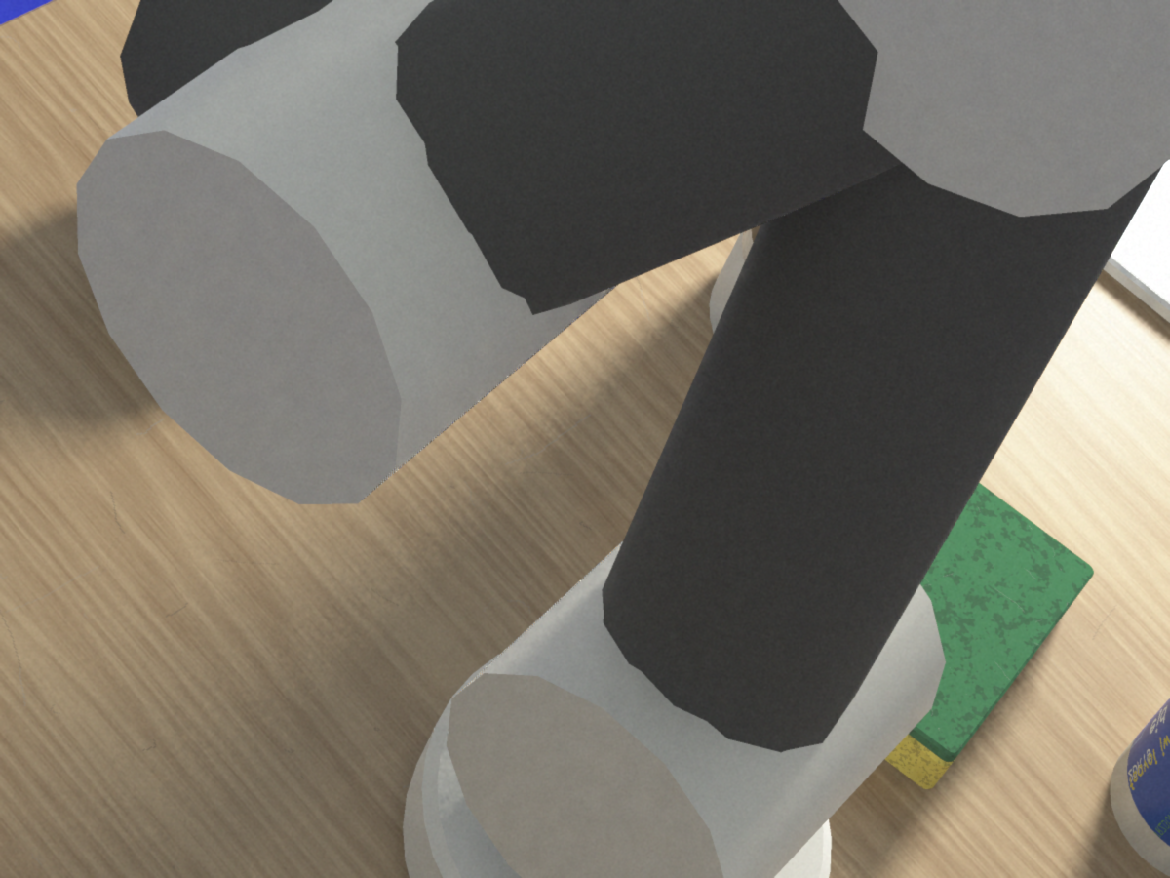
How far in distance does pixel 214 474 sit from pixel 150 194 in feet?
1.14

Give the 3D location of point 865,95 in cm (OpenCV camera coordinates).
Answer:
(6.1, -7.4, 67.7)

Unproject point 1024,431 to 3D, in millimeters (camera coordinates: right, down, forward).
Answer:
(166, -3, 1181)

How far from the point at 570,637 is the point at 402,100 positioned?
226 mm

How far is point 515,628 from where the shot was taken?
1070 mm

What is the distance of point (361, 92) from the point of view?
724 mm

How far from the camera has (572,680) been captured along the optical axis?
886 mm

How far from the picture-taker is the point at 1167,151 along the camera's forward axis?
633mm

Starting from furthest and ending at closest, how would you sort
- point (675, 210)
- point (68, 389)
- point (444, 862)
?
1. point (68, 389)
2. point (444, 862)
3. point (675, 210)

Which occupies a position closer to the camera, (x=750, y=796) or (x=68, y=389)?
(x=750, y=796)

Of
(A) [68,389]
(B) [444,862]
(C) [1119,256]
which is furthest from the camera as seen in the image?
(C) [1119,256]

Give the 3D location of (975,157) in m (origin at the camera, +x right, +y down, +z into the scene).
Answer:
(0.083, -0.060, 0.667)

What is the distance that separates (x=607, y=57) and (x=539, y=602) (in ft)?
1.34

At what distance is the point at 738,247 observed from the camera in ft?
3.76

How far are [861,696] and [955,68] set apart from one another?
30.6 cm

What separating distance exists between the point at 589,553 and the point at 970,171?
0.44m

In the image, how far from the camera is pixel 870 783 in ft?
3.52

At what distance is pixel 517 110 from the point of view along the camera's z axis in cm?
70.7

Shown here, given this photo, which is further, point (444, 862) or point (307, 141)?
point (444, 862)

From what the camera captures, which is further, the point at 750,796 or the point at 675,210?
the point at 750,796

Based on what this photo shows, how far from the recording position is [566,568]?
1.09 m

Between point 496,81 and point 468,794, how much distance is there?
0.30m

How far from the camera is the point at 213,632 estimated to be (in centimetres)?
103.7
